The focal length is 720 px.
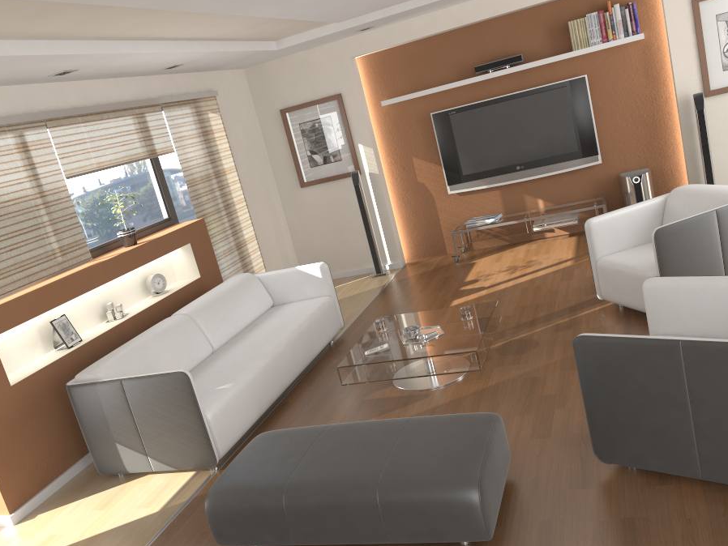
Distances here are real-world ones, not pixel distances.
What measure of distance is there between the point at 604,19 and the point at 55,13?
5.10 meters

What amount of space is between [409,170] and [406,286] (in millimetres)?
1481

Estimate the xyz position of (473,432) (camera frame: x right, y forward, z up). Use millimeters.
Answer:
(478, 3124, -694)

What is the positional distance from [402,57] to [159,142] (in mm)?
2823

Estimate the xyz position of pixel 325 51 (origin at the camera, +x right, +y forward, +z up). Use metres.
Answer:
(-0.41, 7.59, 2.33)

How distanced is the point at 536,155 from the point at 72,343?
4809 millimetres

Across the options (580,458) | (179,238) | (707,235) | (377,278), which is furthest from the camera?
(377,278)

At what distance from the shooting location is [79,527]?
3920 millimetres

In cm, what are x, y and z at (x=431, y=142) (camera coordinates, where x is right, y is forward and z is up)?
(73, 778, 140)

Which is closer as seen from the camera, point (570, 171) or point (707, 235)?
point (707, 235)

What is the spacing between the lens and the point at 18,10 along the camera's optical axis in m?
3.25

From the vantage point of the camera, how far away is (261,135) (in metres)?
8.06

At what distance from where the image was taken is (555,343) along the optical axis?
4784 mm

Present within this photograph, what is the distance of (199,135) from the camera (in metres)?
6.83

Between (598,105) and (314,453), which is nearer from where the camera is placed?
(314,453)

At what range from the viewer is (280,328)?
5377 millimetres

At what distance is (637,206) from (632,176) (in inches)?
77.4

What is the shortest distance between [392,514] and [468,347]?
1.55 meters

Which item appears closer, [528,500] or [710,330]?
[528,500]

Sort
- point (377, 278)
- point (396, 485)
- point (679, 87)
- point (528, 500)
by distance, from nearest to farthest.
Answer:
point (396, 485)
point (528, 500)
point (679, 87)
point (377, 278)

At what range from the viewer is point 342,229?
8.11 meters

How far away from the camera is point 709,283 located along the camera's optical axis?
3316 millimetres

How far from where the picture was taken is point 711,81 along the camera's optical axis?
657 centimetres
